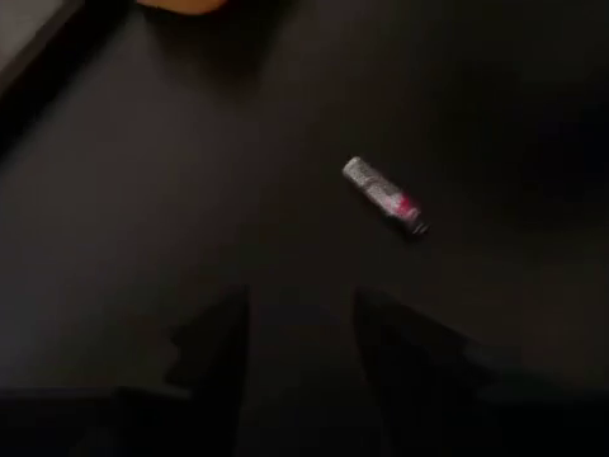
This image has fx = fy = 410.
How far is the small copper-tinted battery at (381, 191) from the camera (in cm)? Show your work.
Physical span ≈ 4.7 cm
Opposite edges: (349, 160), (424, 233)
Apparent span = sqrt((424 - 349)^2 + (233 - 160)^2) = 105 px
Depth = focal length * physical span / apparent span = 410 * 4.7 / 105 = 18.4 cm
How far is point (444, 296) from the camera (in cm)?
16.0
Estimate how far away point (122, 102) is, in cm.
26.0
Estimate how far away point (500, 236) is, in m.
0.162
